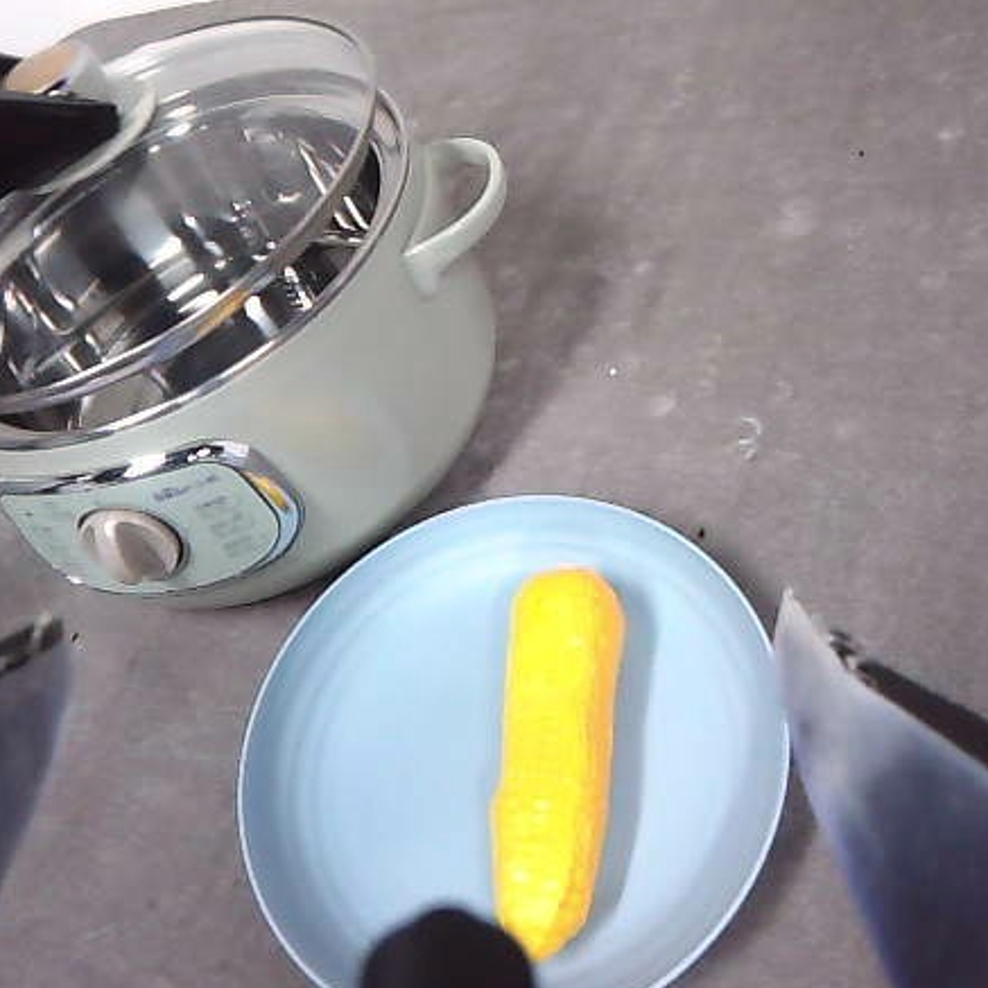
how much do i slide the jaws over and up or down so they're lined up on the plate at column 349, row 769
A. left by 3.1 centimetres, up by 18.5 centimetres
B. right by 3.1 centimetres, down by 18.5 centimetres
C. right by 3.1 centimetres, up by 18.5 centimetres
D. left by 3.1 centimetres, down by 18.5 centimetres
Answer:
D
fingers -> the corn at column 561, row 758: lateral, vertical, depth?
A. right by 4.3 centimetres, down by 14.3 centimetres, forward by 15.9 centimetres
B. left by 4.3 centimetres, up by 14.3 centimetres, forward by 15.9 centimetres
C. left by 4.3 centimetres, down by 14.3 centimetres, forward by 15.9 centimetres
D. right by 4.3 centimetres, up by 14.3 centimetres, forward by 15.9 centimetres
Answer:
A
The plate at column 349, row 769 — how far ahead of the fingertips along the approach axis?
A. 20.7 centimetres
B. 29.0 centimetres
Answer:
A
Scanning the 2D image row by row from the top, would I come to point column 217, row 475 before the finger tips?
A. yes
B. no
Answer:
A
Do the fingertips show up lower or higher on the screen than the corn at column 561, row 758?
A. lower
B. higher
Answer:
B
